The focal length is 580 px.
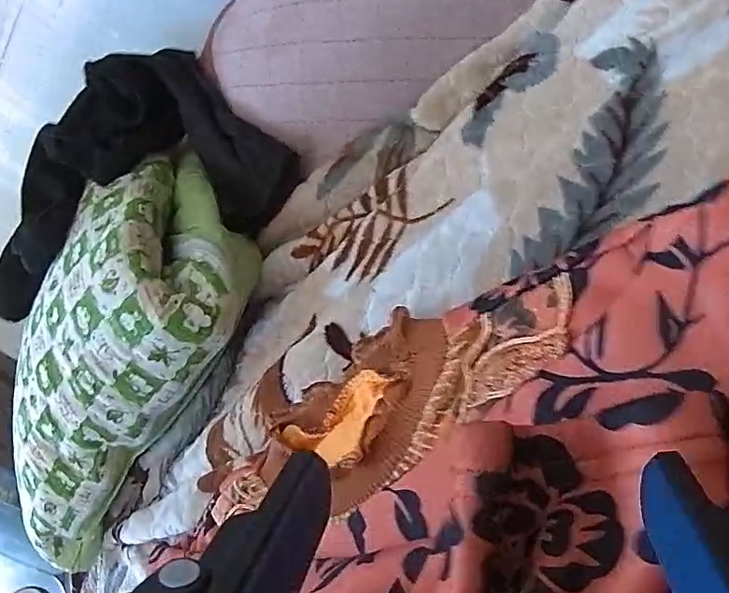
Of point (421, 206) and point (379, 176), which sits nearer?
point (421, 206)

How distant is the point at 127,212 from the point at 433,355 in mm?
363

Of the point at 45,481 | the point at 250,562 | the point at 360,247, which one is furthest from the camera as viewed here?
the point at 45,481

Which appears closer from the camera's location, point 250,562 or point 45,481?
point 250,562

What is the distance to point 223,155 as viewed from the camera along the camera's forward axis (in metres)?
0.50

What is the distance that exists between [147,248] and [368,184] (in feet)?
0.67

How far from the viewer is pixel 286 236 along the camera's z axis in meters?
0.51

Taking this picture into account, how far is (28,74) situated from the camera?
2.475 feet

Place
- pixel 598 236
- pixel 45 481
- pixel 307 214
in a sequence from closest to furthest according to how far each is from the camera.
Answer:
pixel 598 236, pixel 307 214, pixel 45 481

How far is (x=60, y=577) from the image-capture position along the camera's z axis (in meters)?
0.96

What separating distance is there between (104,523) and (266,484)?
416mm

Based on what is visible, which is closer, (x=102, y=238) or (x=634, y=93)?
(x=634, y=93)

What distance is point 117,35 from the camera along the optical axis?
71.2 cm

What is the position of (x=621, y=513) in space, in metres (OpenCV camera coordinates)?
(0.070, 0.061, 0.140)

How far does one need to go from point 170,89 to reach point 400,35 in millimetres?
250

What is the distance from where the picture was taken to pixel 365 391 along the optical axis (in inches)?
12.18

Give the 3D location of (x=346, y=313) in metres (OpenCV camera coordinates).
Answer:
(-0.012, 0.011, 0.361)

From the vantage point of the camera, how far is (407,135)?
0.43 metres

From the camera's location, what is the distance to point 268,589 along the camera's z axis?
8.2 cm

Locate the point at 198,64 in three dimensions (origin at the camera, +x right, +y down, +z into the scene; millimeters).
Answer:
(-177, -231, 535)

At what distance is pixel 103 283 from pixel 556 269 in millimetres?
392

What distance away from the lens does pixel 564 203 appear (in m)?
0.26

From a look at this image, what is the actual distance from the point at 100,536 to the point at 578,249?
0.66m
